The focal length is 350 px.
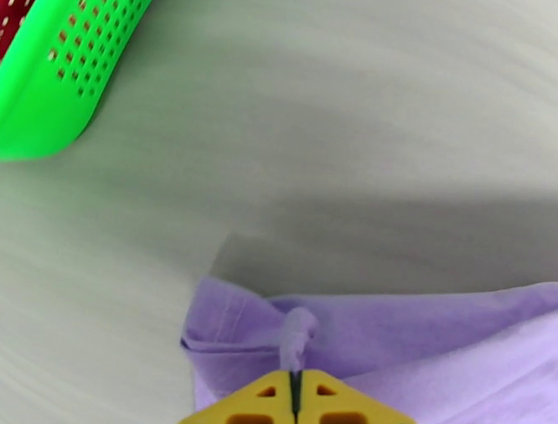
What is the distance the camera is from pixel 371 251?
157 millimetres

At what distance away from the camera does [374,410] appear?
0.065 meters

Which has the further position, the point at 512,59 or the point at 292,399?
the point at 512,59

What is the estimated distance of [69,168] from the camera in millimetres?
160

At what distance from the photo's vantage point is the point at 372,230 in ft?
0.517

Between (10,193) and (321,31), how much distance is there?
19.8cm

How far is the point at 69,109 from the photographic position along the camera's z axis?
0.130m

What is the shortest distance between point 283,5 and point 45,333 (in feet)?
0.734

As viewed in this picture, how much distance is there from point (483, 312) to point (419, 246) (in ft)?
0.164

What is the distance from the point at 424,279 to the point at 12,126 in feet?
0.614

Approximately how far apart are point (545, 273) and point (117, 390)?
24.7 centimetres

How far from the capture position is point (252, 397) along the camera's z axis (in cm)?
7.2

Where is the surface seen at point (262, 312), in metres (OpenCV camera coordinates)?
(-0.007, 0.043, 0.147)

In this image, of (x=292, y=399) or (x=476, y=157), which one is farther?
(x=476, y=157)

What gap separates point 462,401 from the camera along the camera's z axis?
14.5 centimetres

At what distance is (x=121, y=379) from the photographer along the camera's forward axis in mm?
151

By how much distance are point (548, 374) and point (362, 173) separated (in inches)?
6.78

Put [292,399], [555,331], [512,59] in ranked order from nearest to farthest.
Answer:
[292,399]
[555,331]
[512,59]

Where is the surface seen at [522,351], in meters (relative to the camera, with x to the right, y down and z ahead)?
(0.133, 0.075, 0.144)

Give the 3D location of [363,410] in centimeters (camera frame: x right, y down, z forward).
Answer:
(1.8, 4.3, 6.6)

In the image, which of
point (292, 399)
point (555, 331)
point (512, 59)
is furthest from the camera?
point (512, 59)

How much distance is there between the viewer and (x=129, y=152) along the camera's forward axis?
0.160 meters

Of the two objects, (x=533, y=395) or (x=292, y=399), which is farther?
(x=533, y=395)
